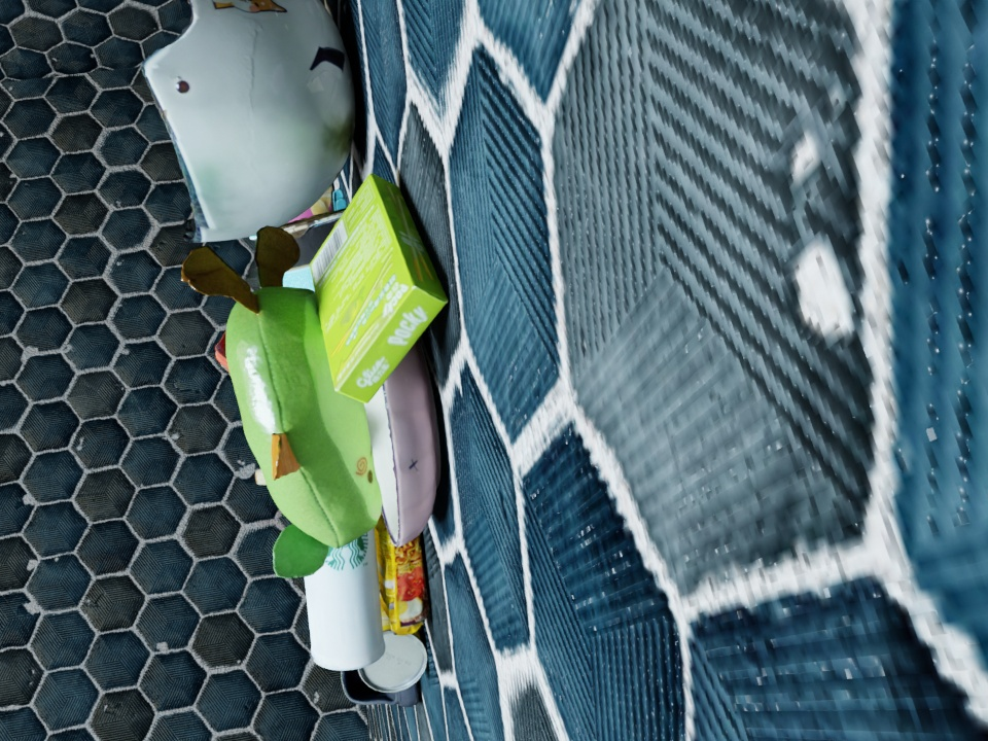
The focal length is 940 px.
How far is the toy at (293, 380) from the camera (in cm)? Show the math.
Endpoints: (204, 247), (309, 575)
Actual span ≈ 24.5 cm
Span in the image = √((309 − 204)² + (575 − 247)²) = 344 px
Depth = focal length × actual span / span in the image = 940 × 24.5 / 344 = 66.9 cm
